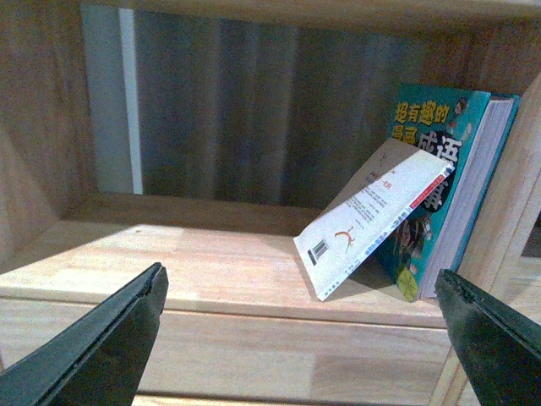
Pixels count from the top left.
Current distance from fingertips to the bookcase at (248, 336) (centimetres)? The bookcase at (248, 336) is 32.0cm away.
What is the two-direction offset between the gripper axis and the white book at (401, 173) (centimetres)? Move 14.6cm to the right and 9.5cm down.
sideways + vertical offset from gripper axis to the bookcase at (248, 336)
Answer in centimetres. You'd move 3.3cm to the left and 25.6cm down.
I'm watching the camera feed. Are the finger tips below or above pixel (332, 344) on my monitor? In the photo, the finger tips are above pixel (332, 344).
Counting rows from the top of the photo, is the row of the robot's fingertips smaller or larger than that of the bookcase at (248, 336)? The row number is smaller for the robot's fingertips.
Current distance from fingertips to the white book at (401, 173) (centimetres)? The white book at (401, 173) is 33.6cm away.
